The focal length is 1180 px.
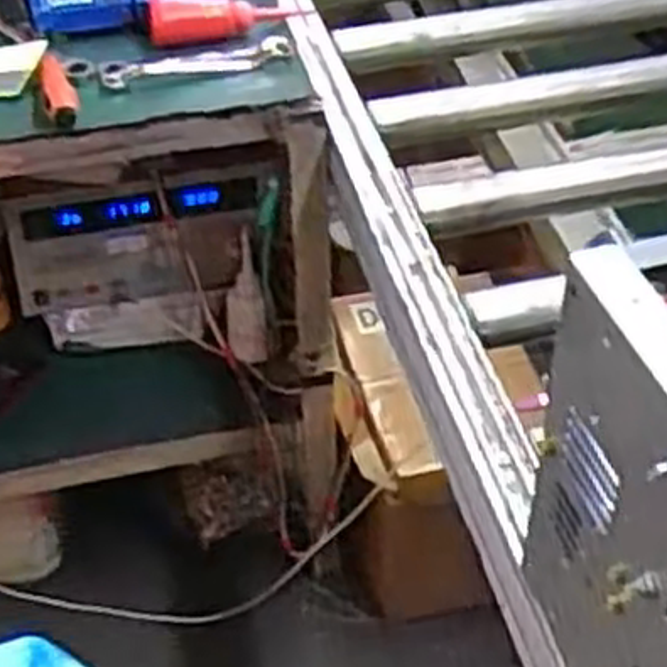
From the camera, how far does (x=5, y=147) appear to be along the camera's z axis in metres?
1.03

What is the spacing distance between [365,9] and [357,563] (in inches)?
28.22

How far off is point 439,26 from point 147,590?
2.619ft

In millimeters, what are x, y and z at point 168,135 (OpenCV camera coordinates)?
(-150, -179, 1054)

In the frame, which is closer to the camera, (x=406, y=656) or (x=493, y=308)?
(x=493, y=308)

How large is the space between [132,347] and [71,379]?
88 mm

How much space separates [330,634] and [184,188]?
64.9 cm

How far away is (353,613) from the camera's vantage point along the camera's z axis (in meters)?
1.61

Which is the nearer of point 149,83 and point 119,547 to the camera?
point 149,83

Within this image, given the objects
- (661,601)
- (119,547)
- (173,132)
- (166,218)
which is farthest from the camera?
(119,547)

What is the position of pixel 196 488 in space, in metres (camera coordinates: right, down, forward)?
(-0.170, 0.192, 1.472)

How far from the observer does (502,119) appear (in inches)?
46.07

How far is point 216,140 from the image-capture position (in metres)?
1.07

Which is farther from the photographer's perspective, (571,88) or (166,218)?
(166,218)

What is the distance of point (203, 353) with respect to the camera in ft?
4.70

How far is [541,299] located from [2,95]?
52.0 cm

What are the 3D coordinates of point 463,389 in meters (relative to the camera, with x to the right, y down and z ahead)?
(0.095, 0.040, 0.869)

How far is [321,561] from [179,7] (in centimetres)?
79.9

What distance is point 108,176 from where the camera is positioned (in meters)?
1.29

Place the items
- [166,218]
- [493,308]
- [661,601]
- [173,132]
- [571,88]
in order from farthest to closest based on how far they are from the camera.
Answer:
[166,218] > [571,88] > [173,132] > [493,308] > [661,601]

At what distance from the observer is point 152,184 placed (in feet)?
4.32

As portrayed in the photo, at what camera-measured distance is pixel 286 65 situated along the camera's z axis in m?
1.09

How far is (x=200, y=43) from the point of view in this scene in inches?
44.45
